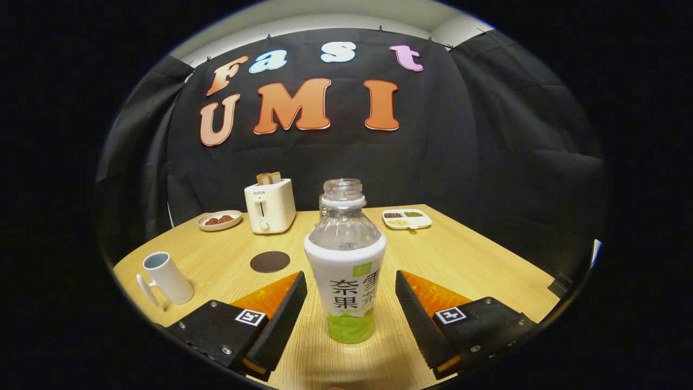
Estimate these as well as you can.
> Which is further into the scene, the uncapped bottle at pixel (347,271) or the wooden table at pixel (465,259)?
The wooden table.
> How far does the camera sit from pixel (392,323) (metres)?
0.182 metres.
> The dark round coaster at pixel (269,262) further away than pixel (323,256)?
Yes.
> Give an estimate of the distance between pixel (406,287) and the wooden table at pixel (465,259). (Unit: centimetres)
29.6 centimetres.
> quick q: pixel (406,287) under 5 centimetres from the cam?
No.
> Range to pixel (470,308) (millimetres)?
63 millimetres.
